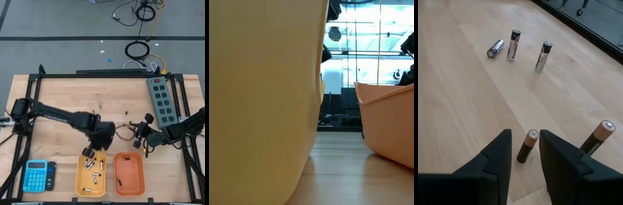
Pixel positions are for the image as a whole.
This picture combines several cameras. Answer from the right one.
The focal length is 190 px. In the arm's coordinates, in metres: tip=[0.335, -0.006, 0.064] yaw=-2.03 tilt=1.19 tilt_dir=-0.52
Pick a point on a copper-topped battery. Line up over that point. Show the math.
Copper-topped battery: pixel (526, 146)
Going straight down, the gripper lands at: (510, 188)
Gap right in the picture ≈ 0.010 m
Gap up in the picture ≈ 0.025 m
Picture right, in the arm's axes = (cos(yaw), sin(yaw)) = (cos(-2.03), sin(-2.03)) = (-0.443, -0.896)
Picture up, in the arm's axes = (-sin(yaw), cos(yaw)) = (0.896, -0.443)
Move = gap right × picture right + gap up × picture up = 0.010 × (-0.443, -0.896) + 0.025 × (0.896, -0.443) = (0.018, -0.020) m
Goal = tip + move = (0.335, -0.006) + (0.018, -0.020) = (0.353, -0.026) m
Distance to move = √(0.018² + (-0.020)²) = 0.027 m
Lined up to begin with (within 0.02 m)? 0.027 ≥ 0.02, so no
